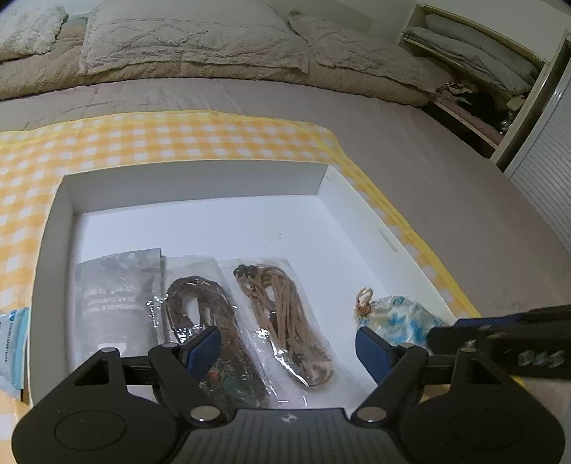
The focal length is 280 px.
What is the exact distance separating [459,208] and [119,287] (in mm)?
631

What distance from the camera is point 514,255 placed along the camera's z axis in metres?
0.479

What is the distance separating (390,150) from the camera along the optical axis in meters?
0.642

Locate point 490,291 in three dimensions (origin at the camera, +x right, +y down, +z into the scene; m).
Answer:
(0.332, 0.085, 0.359)

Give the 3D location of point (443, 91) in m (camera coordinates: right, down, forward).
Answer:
(0.827, -0.784, 1.200)

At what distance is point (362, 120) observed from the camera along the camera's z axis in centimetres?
76.1

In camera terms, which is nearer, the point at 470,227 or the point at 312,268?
the point at 312,268

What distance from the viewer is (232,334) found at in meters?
0.193

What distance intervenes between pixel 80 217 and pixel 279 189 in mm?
240

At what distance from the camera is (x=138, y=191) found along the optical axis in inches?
10.54

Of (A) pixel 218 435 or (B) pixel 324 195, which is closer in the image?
(A) pixel 218 435

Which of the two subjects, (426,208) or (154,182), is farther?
(426,208)

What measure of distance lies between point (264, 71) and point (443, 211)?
0.657m

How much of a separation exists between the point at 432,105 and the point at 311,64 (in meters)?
0.763

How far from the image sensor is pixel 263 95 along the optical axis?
2.225ft

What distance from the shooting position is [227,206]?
31.4 centimetres

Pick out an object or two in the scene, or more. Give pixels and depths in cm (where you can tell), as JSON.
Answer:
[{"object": "white box", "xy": [191, 179], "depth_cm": 29.2}, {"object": "blue-flowered drawstring pouch", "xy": [399, 321]}, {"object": "grey packet", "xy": [116, 300], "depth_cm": 17.4}, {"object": "yellow checked cloth", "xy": [176, 138], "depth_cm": 40.1}]

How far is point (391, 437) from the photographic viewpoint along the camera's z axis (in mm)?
46
